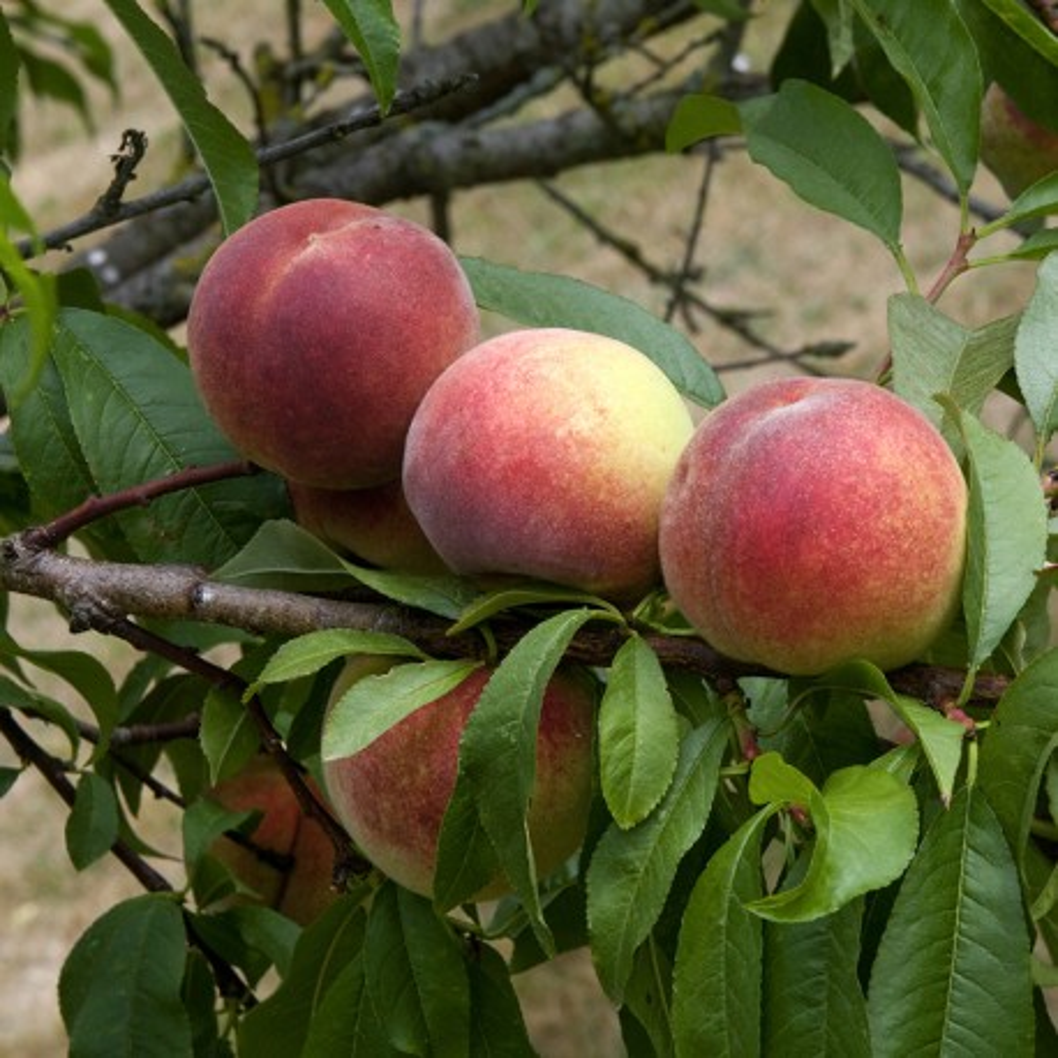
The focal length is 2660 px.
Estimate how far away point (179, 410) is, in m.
0.765
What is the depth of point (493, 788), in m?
0.626
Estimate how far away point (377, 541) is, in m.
0.728
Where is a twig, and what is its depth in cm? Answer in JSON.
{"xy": [264, 158], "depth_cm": 83.3}
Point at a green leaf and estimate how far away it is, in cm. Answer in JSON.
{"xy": [502, 775], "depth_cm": 62.6}
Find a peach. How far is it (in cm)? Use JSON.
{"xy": [816, 527], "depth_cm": 62.0}
